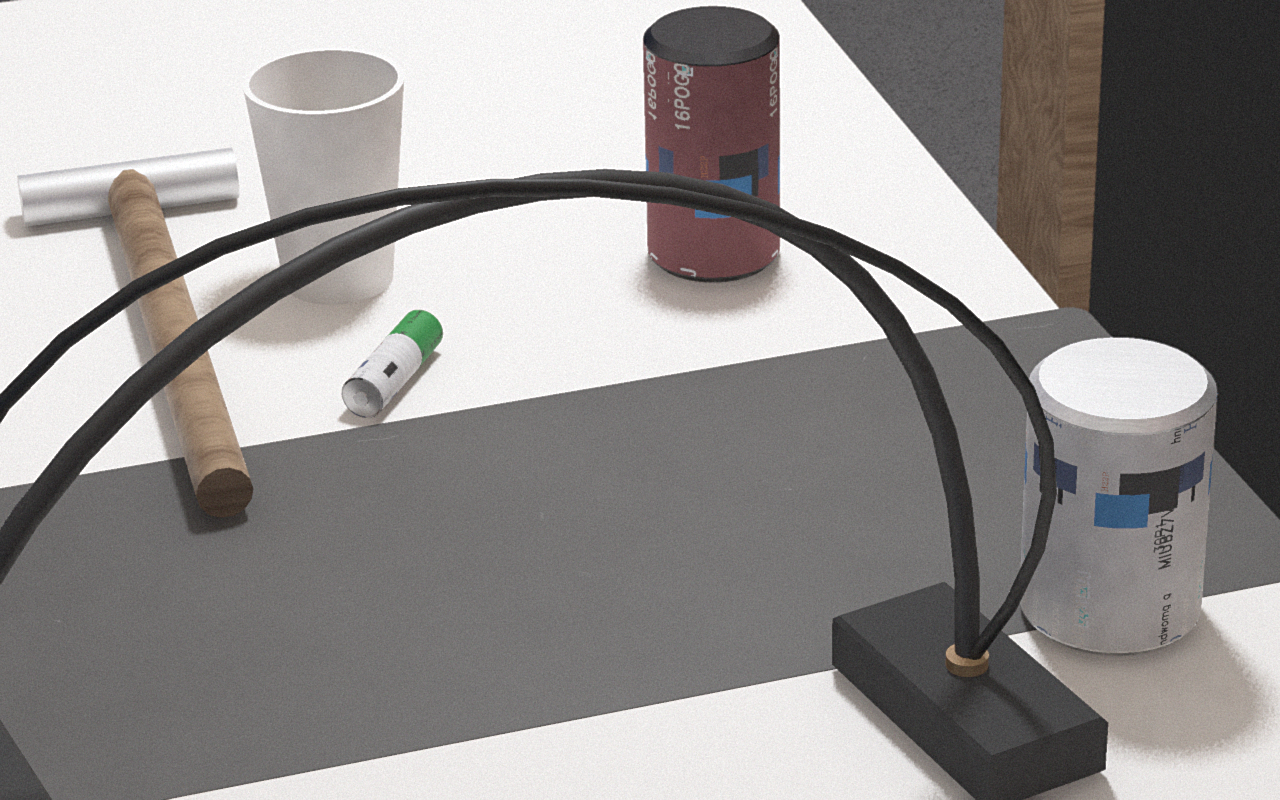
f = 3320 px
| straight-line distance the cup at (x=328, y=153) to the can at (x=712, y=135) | 0.18 metres |
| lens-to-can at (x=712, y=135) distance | 1.58 metres |
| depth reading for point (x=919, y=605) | 1.32 metres |
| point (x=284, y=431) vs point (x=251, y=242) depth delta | 0.49 metres |
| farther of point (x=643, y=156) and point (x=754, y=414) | point (x=643, y=156) |
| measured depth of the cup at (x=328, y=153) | 1.56 metres |
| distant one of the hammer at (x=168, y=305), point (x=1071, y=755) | the hammer at (x=168, y=305) |
